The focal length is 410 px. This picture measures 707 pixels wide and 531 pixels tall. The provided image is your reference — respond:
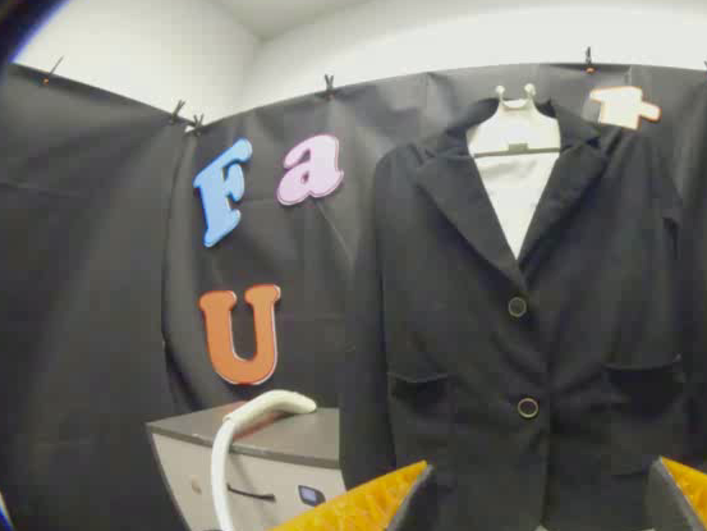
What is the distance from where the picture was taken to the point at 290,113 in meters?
1.27

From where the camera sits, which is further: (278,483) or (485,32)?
(485,32)

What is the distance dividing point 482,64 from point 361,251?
2.958 feet

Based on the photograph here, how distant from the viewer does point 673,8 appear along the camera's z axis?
835 millimetres

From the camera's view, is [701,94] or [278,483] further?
[701,94]

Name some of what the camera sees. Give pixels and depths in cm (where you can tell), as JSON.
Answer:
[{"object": "white steamer hose", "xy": [217, 481]}, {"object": "grey cabinet", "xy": [284, 468], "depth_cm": 52.0}, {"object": "black buttoned jacket", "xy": [526, 339], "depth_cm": 40.5}]

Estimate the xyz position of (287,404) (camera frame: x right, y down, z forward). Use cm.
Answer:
(-15.5, 29.9, 77.9)

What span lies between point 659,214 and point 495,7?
122.1cm

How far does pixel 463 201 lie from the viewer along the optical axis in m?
0.48

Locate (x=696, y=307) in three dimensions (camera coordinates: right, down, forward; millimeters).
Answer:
(387, 51, 351)

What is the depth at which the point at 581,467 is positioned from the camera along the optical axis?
0.34 m

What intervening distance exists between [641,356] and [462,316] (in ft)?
0.68

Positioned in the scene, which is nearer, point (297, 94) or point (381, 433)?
point (381, 433)

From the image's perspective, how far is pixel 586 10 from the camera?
0.97m

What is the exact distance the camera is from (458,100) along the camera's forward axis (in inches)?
40.60

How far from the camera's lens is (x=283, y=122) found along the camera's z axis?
127.7 cm

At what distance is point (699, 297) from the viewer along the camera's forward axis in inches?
13.87

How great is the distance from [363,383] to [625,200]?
40.2 cm
